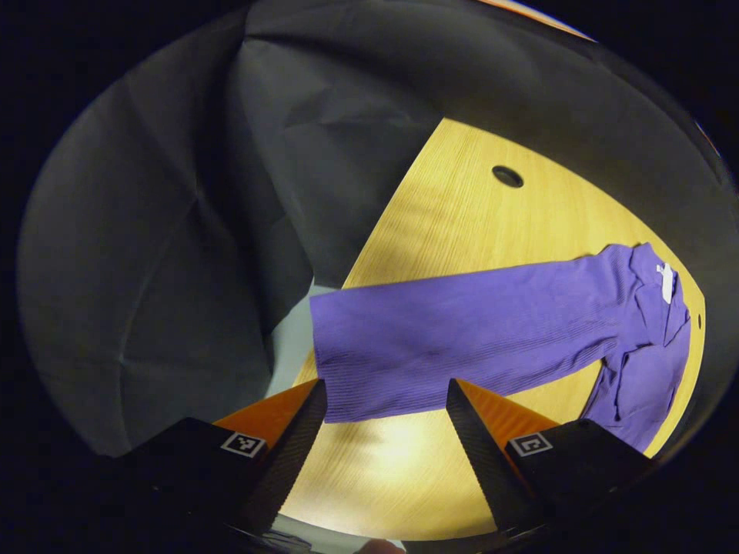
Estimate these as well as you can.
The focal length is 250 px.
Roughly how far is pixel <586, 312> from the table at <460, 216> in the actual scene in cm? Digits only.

21.6

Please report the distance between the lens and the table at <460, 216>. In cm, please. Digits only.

27.8

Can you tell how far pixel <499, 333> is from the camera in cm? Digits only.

21.2

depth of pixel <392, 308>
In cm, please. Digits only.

22.8

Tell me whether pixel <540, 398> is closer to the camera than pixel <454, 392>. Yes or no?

No.

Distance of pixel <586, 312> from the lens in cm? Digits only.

21.4

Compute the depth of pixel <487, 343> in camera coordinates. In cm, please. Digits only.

20.9

